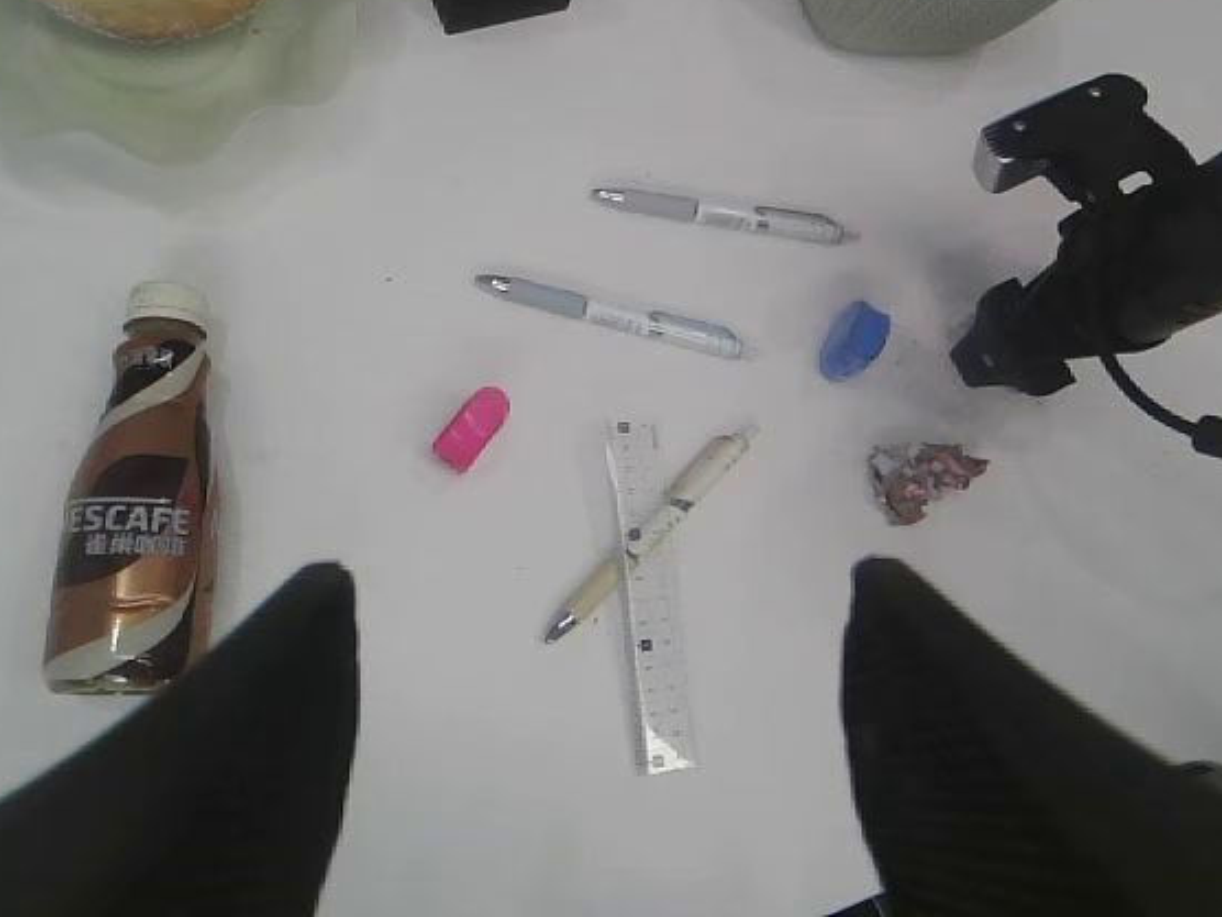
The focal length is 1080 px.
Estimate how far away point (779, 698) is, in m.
0.505
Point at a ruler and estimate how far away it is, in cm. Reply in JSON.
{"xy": [651, 608], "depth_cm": 49.6}
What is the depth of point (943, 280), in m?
0.595
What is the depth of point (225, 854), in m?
0.081
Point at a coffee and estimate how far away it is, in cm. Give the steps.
Pixel: (132, 504)
Endpoints: (121, 694), (169, 283)
Size in the image = √((169 − 121)² + (694 − 283)²) = 414 px
Real size ≈ 16.3 cm
Distance = focal length × real size ÷ size in the image = 1080 × 16.3 ÷ 414 = 42.5 cm
